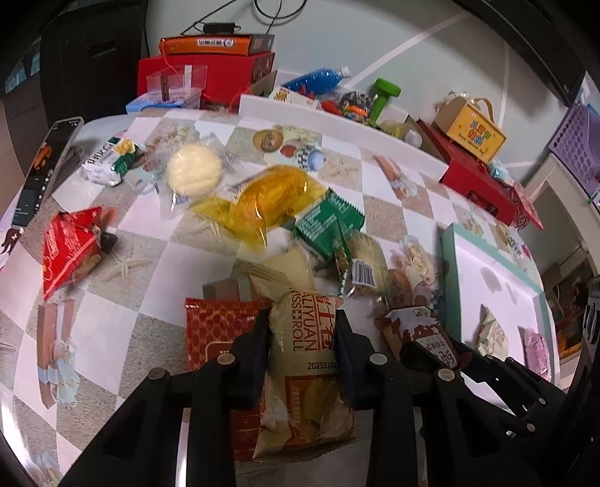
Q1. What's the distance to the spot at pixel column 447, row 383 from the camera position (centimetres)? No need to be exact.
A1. 6 centimetres

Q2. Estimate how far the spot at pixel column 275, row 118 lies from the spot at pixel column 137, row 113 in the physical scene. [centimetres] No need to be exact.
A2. 28 centimetres

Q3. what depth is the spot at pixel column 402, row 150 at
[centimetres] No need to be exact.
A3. 35 centimetres

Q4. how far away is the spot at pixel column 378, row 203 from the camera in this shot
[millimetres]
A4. 277 millimetres

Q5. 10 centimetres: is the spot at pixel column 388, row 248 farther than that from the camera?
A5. Yes

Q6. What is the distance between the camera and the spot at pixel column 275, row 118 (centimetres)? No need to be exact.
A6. 33 centimetres

